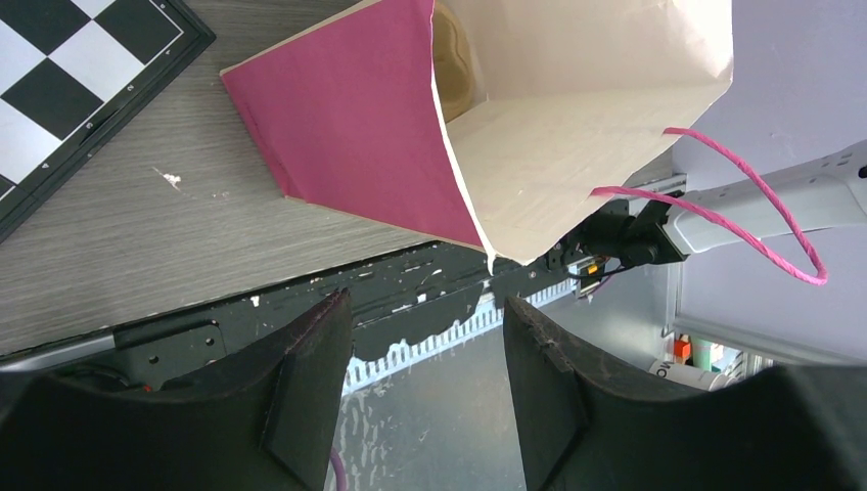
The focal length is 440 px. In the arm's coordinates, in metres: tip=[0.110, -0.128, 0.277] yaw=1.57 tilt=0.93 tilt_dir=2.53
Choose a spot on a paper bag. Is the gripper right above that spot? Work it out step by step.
Paper bag: at (597, 72)
Spot straight below the gripper: (230, 228)
Gap right in the image: about 0.222 m
Gap up in the image: about 0.118 m
Image right, in the arm's axes = (cos(yaw), sin(yaw)) = (cos(1.57), sin(1.57)) = (0.001, 1.000)
Image up, in the arm's axes = (-sin(yaw), cos(yaw)) = (-1.000, 0.001)
Move = gap right * image right + gap up * image up = 0.222 * (0.001, 1.000) + 0.118 * (-1.000, 0.001) = (-0.118, 0.222) m
Target = tip + move = (0.110, -0.128) + (-0.118, 0.222) = (-0.008, 0.094) m
Length of the move = sqrt((-0.118)^2 + 0.222^2) = 0.251 m
Lined up (within 0.02 m)? 0.251 >= 0.02, so no
